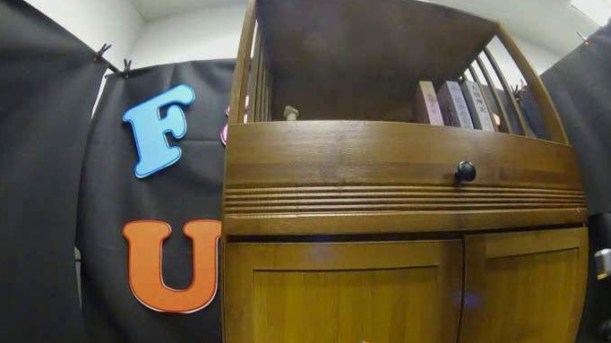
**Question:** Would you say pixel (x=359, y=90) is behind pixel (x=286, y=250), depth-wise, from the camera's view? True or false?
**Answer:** true

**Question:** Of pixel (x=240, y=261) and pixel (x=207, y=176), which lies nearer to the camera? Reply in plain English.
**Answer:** It's pixel (x=240, y=261).

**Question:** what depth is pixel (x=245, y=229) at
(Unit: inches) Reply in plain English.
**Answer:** Roughly 10.0 inches from the viewpoint.

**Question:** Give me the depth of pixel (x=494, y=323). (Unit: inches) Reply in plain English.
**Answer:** Approximately 9.4 inches.

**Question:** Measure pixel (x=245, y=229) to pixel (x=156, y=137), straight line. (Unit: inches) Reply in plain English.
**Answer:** Straight line: 26.9 inches.

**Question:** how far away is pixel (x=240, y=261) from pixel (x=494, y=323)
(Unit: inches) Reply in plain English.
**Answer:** The distance is about 12.1 inches.

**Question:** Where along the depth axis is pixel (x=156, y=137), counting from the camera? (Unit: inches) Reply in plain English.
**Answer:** Roughly 30.7 inches.

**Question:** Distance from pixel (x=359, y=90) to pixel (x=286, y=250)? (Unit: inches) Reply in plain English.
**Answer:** I get 26.3 inches.

